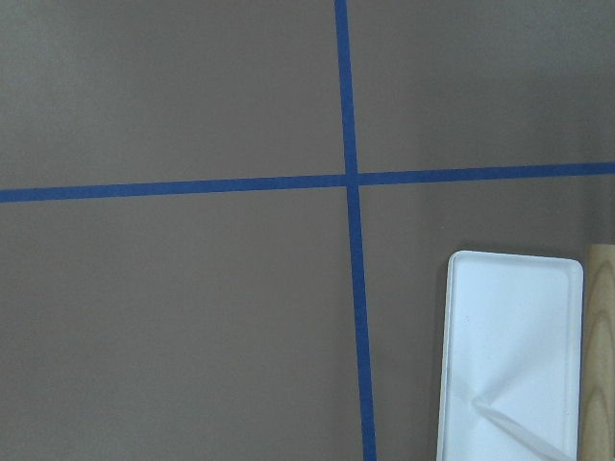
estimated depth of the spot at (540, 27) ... 0.377 metres
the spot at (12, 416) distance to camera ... 0.340 metres
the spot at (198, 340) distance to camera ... 0.349 metres
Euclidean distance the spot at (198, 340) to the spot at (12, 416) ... 0.152 metres
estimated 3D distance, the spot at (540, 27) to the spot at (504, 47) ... 0.037 metres
